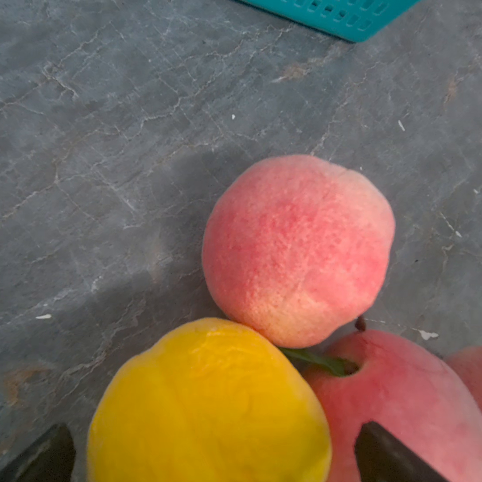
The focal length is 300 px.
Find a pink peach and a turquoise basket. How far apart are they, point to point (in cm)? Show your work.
Pink peach: pixel (300, 224), depth ~ 9.9 cm
Turquoise basket: pixel (350, 19), depth ~ 21.6 cm
Offset across the image ~ 17.1 cm
Depth offset = 21.6 - 9.9 = 11.7 cm
Total distance = sqrt(offset across the image**2 + depth offset**2) = sqrt(17.1**2 + 11.7**2) = 20.7 cm
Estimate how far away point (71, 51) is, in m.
0.16
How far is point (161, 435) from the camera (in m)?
0.08
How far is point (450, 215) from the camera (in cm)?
23.0
